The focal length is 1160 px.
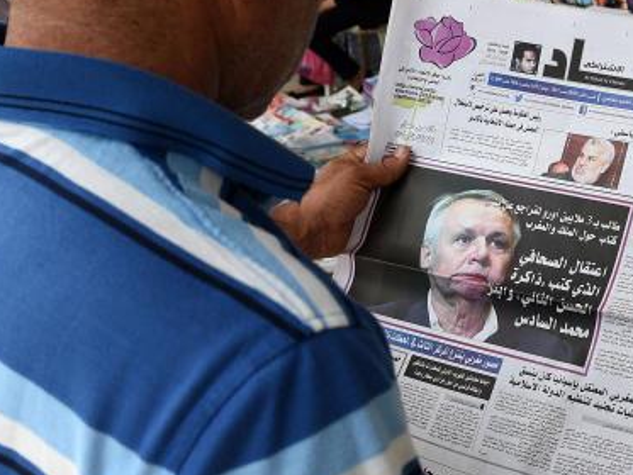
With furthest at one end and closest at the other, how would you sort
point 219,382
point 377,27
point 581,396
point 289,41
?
point 377,27 > point 581,396 > point 289,41 > point 219,382

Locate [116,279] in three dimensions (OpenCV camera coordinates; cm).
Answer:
(-10, 2, 61)

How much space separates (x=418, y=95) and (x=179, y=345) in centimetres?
69

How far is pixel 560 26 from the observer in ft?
3.83

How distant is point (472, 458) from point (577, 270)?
0.21 m

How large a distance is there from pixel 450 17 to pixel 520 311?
32 centimetres

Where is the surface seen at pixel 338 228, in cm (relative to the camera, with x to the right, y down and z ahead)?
(2, -1, 124)

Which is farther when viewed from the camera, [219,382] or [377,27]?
[377,27]

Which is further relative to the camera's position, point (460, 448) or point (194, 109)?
point (460, 448)

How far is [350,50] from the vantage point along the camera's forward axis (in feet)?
16.5

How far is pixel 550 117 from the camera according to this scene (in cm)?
116

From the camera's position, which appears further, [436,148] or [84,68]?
[436,148]

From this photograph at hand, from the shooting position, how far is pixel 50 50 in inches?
27.3

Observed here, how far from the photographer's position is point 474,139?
47.0 inches

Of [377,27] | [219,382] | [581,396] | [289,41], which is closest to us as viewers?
[219,382]

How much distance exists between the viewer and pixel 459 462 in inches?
42.4

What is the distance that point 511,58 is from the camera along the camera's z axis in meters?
1.19

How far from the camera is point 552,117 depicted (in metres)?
1.16

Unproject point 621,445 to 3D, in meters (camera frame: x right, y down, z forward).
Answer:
(0.27, 0.18, 1.01)

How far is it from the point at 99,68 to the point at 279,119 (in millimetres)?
3006

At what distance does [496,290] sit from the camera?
1.14 meters

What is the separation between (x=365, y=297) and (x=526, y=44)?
1.01 feet

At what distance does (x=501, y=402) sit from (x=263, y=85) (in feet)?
1.49
